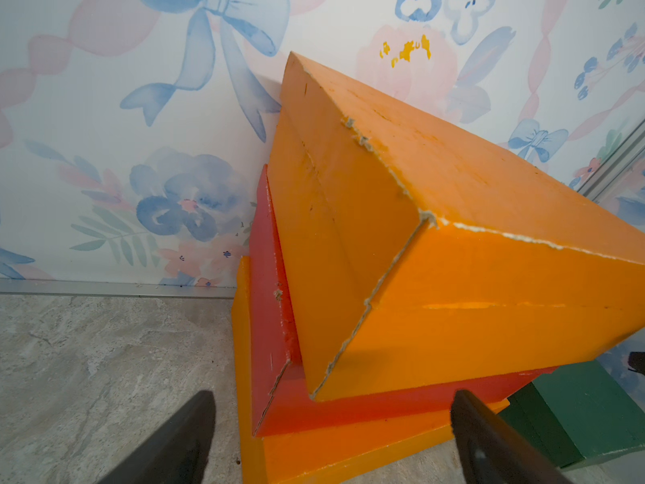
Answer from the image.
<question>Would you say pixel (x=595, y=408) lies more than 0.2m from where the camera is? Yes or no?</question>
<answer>Yes.</answer>
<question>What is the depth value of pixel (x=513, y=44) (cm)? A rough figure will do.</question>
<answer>37cm.</answer>
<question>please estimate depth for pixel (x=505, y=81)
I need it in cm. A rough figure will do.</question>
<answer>40cm.</answer>
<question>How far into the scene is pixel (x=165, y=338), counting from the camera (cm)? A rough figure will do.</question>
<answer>38cm.</answer>
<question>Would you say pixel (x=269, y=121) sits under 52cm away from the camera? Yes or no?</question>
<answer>Yes.</answer>
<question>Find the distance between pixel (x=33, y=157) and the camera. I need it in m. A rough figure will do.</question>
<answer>0.32m.</answer>
